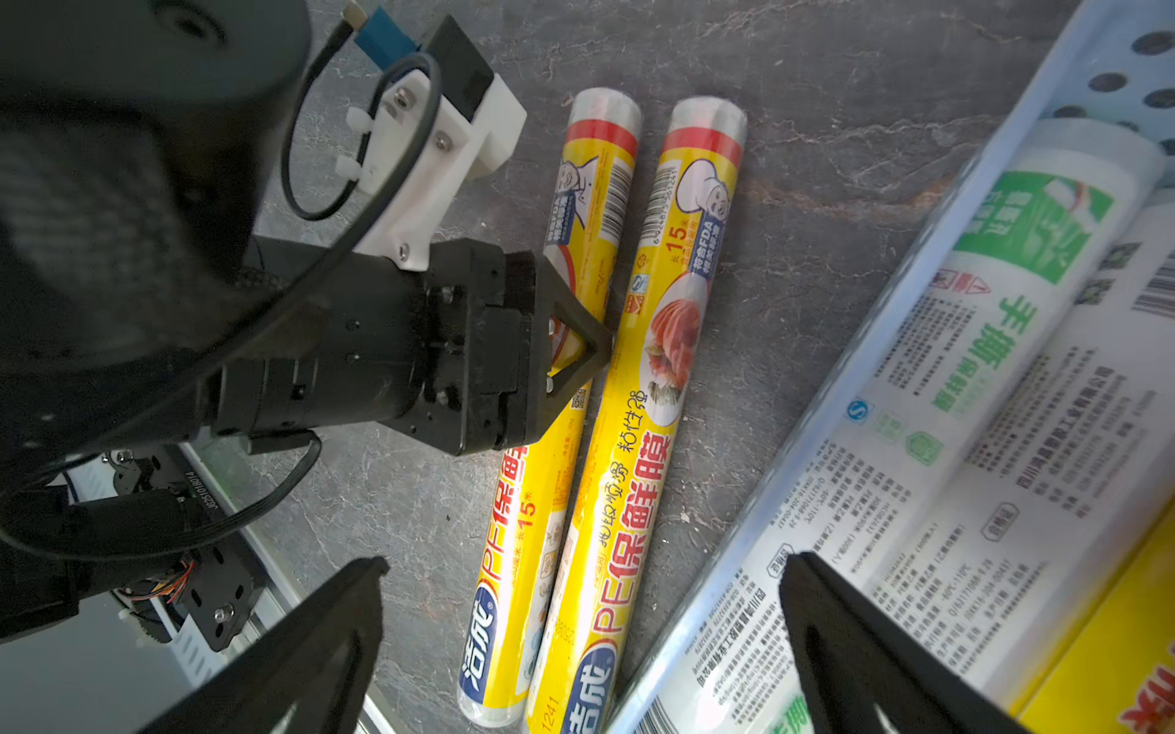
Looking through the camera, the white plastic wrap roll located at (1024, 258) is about 14.3 centimeters away.
